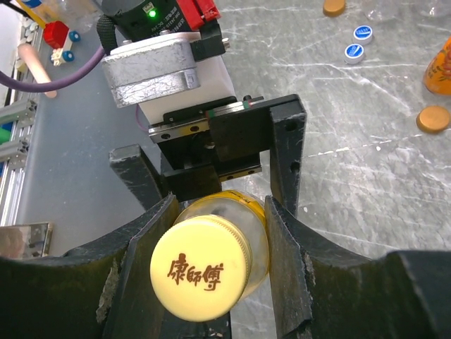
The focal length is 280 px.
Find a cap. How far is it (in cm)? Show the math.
Position in the image: (201, 261)
Edges: (163, 305), (238, 230)
Size in the image = √((238 − 163)² + (305 − 230)²) = 106 px
Real size ≈ 3.2 cm
Distance = focal length × real size ÷ size in the image = 280 × 3.2 ÷ 106 = 8.5 cm
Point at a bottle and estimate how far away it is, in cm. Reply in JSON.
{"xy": [376, 10], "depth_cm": 48.8}
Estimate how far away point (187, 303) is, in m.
0.081
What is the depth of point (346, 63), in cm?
47.6
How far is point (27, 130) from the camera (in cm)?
71.2
